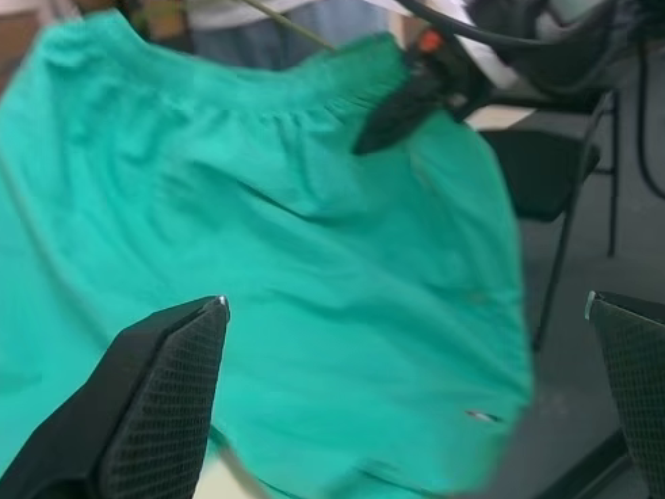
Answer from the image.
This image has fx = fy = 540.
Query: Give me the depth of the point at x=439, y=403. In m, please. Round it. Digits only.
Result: 0.33
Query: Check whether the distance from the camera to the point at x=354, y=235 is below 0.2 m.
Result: No.
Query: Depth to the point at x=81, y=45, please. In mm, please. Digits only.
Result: 376
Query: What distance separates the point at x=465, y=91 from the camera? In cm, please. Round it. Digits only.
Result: 31
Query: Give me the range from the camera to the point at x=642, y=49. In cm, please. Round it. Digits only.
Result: 29
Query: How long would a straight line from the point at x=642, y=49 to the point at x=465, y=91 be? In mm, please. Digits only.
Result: 99
